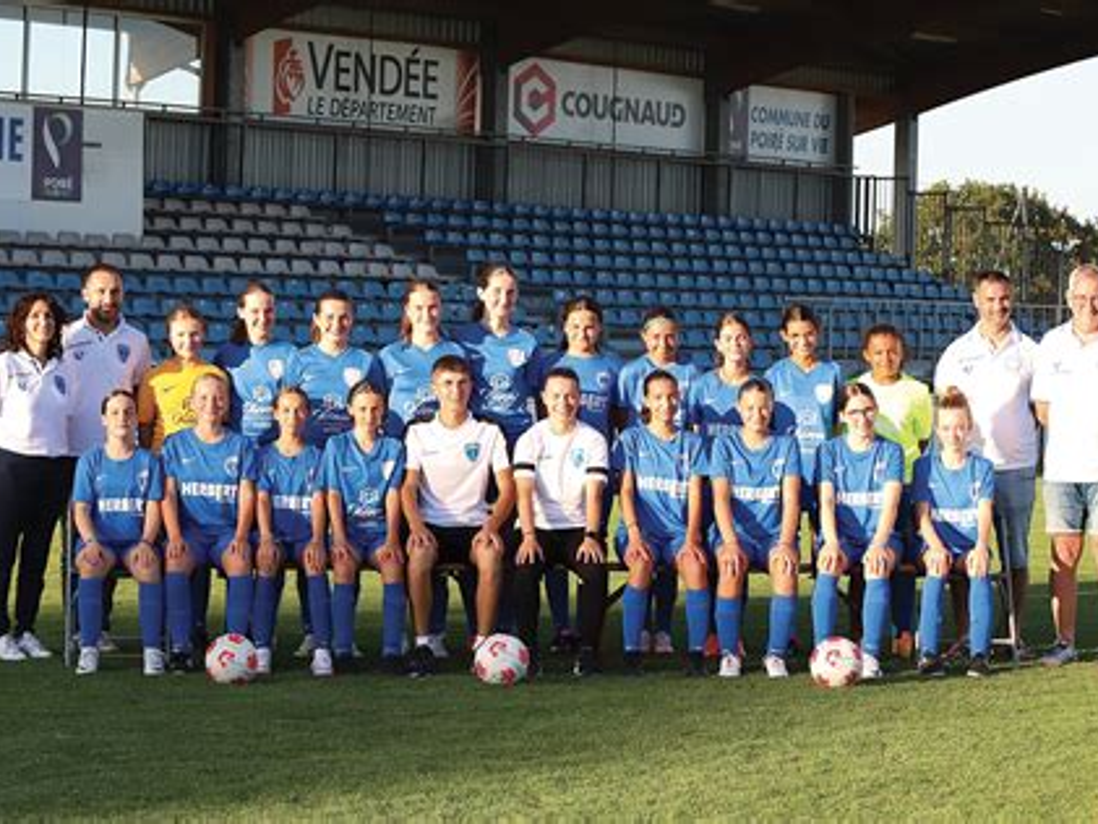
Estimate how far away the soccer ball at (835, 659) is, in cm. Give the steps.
Endpoints: (809, 662), (862, 662)
Physical size ≈ 21.8 cm
Size in the image = 862 − 809 = 53 px
Focal length ≈ 2150 px
Distance from the camera = focal length × physical size ÷ size in the image = 2150 × 21.8 ÷ 53 = 884.3 cm
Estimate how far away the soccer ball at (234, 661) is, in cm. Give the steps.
Endpoints: (204, 660), (257, 660)
Physical size ≈ 21.7 cm
Size in the image = 257 − 204 = 53 px
Distance from the camera = focal length × physical size ÷ size in the image = 2150 × 21.7 ÷ 53 = 880.3 cm
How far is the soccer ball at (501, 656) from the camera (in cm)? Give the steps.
Endpoints: (473, 659), (530, 659)
Physical size ≈ 23.6 cm
Size in the image = 530 − 473 = 57 px
Distance from the camera = focal length × physical size ÷ size in the image = 2150 × 23.6 ÷ 57 = 890.2 cm
